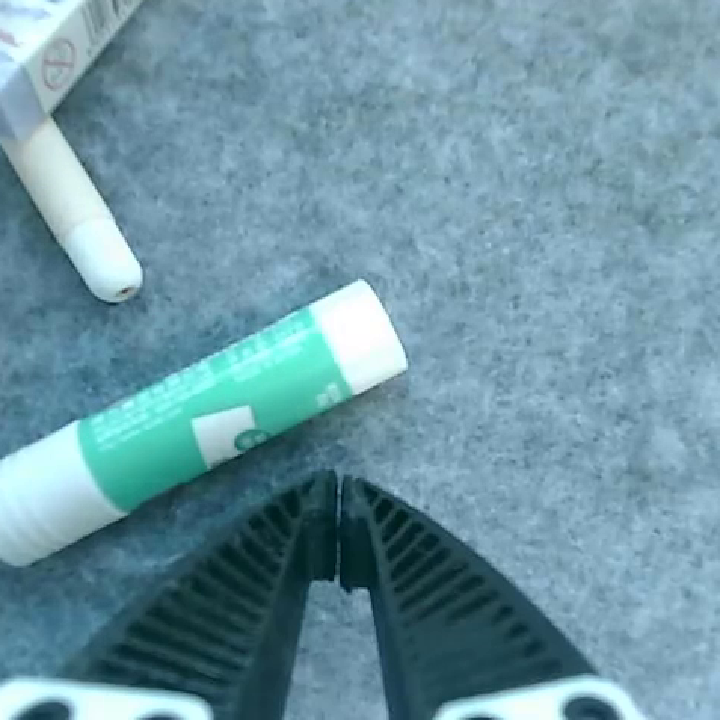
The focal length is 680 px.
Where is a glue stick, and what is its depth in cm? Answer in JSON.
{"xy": [189, 417], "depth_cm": 12.2}
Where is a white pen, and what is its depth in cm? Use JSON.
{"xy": [68, 221], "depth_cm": 13.8}
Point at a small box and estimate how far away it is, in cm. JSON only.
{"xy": [36, 47], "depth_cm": 12.7}
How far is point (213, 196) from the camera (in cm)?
14.7
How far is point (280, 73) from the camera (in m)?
0.151
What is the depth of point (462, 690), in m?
0.078
